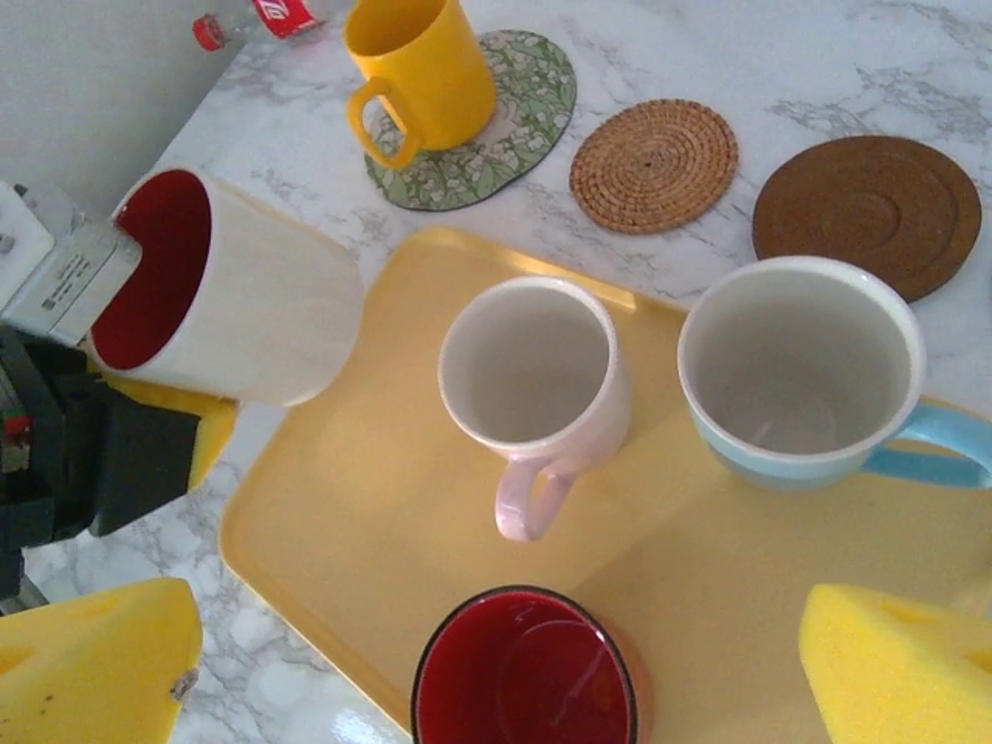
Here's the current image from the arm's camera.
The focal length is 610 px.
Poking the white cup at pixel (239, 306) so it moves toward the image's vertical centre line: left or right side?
left
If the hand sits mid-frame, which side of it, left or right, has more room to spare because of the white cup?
right
